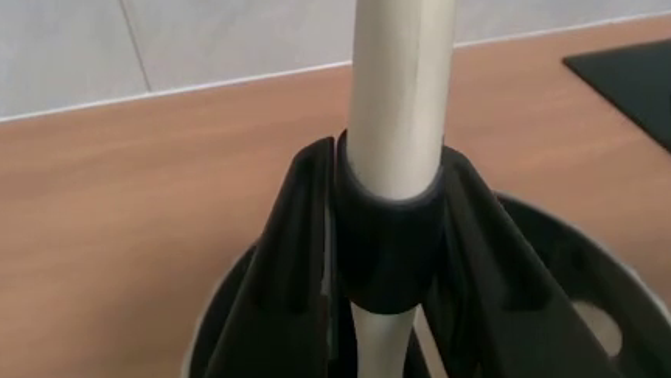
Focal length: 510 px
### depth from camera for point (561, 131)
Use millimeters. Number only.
554

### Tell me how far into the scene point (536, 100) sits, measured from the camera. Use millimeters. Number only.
600

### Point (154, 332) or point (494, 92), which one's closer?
point (154, 332)

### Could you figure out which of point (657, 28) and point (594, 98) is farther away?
point (657, 28)

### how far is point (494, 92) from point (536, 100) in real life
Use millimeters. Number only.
50

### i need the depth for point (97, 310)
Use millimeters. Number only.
375

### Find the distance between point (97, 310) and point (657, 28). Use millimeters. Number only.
842

